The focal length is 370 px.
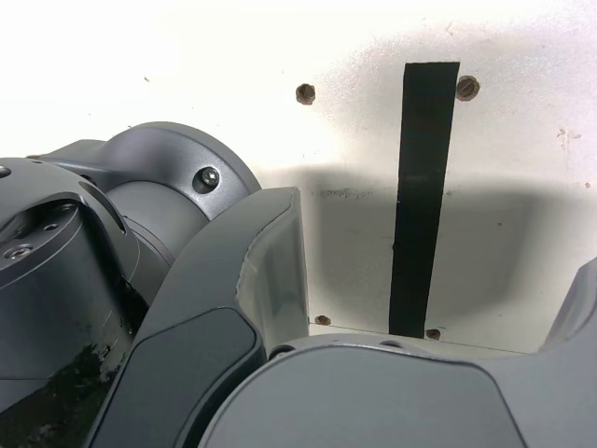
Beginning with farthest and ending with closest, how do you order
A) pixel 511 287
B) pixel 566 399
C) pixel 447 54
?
pixel 511 287 > pixel 447 54 > pixel 566 399

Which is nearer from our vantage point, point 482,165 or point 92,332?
point 92,332

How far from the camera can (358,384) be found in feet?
0.180

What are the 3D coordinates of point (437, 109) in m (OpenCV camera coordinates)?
(0.058, -0.047, 0.148)

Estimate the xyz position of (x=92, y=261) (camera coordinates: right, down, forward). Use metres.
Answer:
(-0.064, 0.012, 0.113)

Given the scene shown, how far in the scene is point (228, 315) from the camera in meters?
0.073

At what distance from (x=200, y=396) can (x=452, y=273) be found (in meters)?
0.159

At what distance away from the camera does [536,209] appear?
15.8 centimetres

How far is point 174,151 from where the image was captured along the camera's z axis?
17.4cm

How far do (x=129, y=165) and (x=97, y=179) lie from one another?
18mm

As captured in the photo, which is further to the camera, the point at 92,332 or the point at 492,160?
the point at 492,160

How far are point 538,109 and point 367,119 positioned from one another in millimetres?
65

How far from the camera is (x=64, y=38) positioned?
0.569 feet

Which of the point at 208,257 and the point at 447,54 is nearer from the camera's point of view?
the point at 208,257

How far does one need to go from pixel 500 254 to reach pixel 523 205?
0.089ft

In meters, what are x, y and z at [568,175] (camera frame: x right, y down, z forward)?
(0.112, -0.020, 0.148)

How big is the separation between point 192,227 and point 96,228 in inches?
2.27

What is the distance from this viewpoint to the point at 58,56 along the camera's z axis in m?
0.179

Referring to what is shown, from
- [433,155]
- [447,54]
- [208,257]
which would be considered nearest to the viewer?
[208,257]

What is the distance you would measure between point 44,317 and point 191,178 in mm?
89

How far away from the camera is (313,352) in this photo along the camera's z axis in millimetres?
61

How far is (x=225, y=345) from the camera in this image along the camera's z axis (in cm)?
6.7

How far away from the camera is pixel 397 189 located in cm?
17.0
